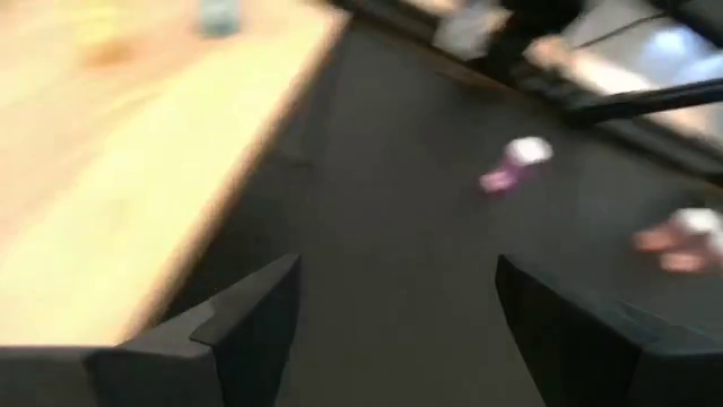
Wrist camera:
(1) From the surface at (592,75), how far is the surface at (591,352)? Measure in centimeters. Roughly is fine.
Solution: 59 centimeters.
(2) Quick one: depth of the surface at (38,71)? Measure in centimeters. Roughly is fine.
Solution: 15 centimeters.
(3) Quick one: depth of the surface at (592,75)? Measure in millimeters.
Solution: 532 millimeters.
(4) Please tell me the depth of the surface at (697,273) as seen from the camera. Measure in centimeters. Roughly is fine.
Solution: 41 centimeters.
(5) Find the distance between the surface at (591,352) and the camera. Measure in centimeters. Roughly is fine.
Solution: 7 centimeters.
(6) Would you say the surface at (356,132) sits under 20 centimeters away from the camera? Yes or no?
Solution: No.
